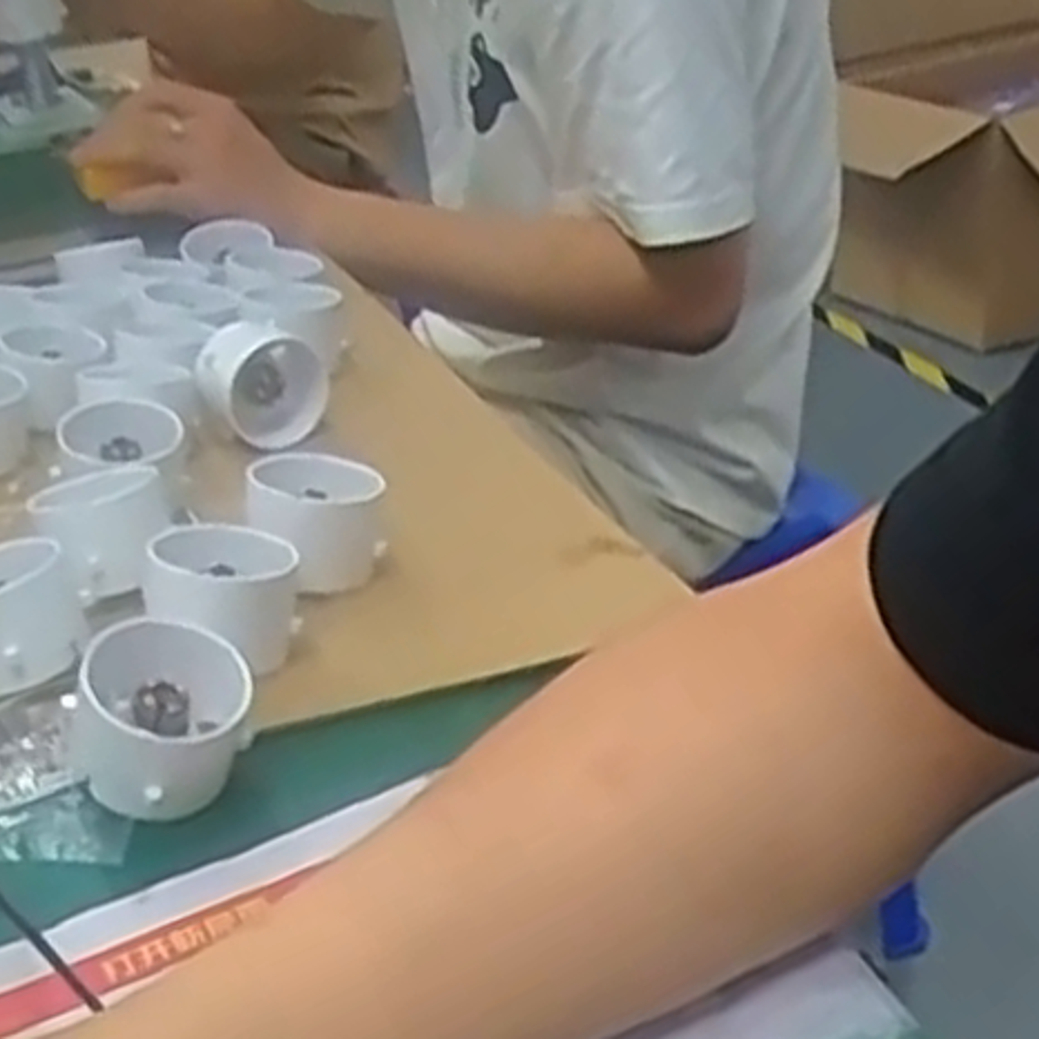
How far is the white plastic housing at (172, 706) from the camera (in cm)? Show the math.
Edges: (160, 618), (160, 822)
Actual span ≈ 6.1 cm
Span in the image = 822 - 618 = 204 px
Focal length ≈ 1590 px
Distance from the camera = focal length * actual span / span in the image = 1590 * 6.1 / 204 = 47.5 cm
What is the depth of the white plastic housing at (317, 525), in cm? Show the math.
Edges: (315, 452), (316, 595)
Actual span ≈ 5.3 cm
Span in the image = sqrt((316 - 315)^2 + (595 - 452)^2) = 143 px
Distance from the camera = focal length * actual span / span in the image = 1590 * 5.3 / 143 = 58.9 cm
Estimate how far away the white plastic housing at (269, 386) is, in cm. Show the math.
Edges: (195, 377), (329, 377)
Actual span ≈ 6.1 cm
Span in the image = 329 - 195 = 134 px
Distance from the camera = focal length * actual span / span in the image = 1590 * 6.1 / 134 = 72.4 cm
